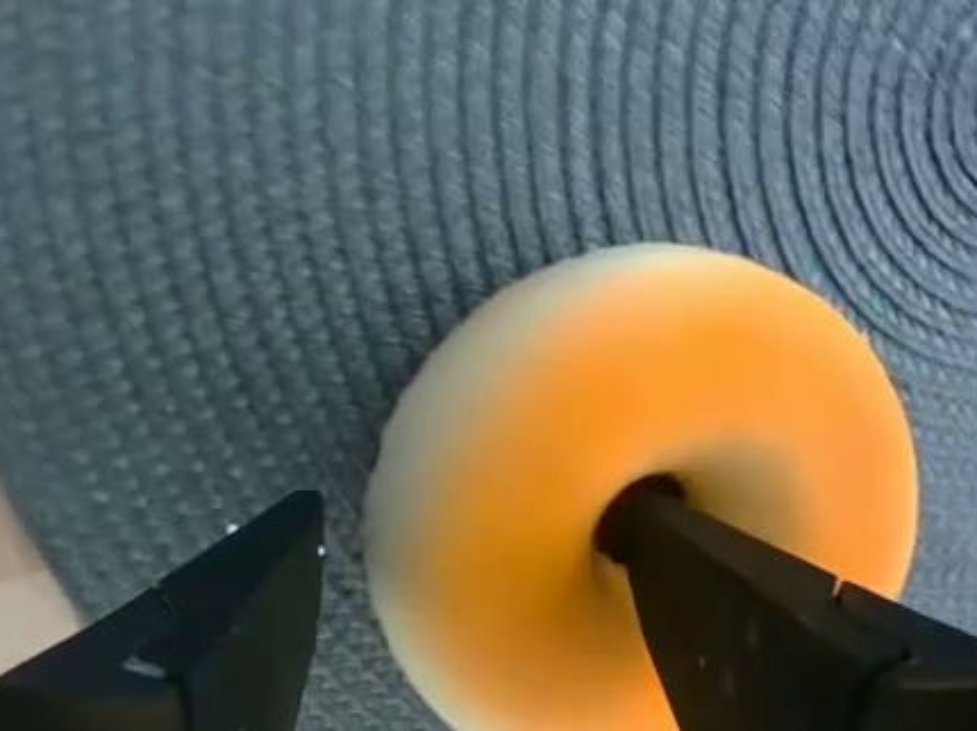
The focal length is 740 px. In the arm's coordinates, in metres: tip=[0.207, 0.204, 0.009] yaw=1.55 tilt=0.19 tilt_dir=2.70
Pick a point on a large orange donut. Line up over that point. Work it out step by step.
Large orange donut: at (548, 500)
Spot straight below the gripper: (489, 532)
Offset right in the image ≈ 0.006 m
Offset up in the image ≈ 0.008 m
Image right, in the arm's axes = (cos(yaw), sin(yaw)) = (cos(1.55), sin(1.55)) = (0.021, 1.000)
Image up, in the arm's axes = (-sin(yaw), cos(yaw)) = (-1.000, 0.021)
Move = offset right * image right + offset up * image up = 0.006 * (0.021, 1.000) + 0.008 * (-1.000, 0.021) = (-0.008, 0.006) m
Target = tip + move = (0.207, 0.204) + (-0.008, 0.006) = (0.199, 0.210) m
Length of the move = sqrt((-0.008)^2 + 0.006^2) = 0.010 m
Lined up to begin with (within 0.02 m)? 0.010 < 0.02, so yes
